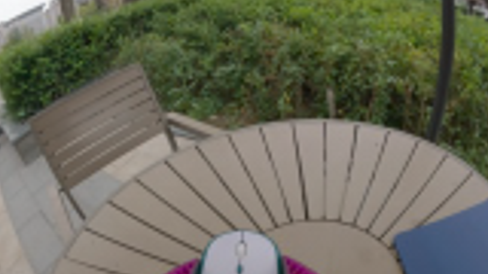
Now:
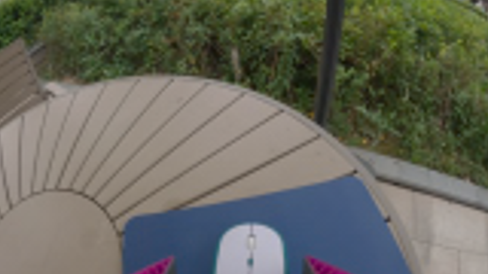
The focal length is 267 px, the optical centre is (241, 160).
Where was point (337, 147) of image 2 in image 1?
[481, 180]
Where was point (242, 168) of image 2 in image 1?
[443, 196]
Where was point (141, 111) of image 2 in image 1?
[349, 152]
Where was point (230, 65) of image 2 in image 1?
[324, 104]
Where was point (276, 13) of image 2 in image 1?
[368, 56]
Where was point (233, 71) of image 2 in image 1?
[328, 110]
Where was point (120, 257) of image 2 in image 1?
[397, 261]
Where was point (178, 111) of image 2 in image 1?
[380, 153]
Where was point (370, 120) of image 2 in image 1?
hidden
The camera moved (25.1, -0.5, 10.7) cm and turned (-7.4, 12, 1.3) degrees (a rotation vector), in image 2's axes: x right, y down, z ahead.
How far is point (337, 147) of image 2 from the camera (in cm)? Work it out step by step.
Same point in image 1: (481, 180)
Lens distortion: too large to triangulate
Depth by eye ≈ 32.0 cm
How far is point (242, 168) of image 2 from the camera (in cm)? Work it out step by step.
Same point in image 1: (443, 196)
Lens distortion: too large to triangulate
Depth by eye ≈ 29.8 cm
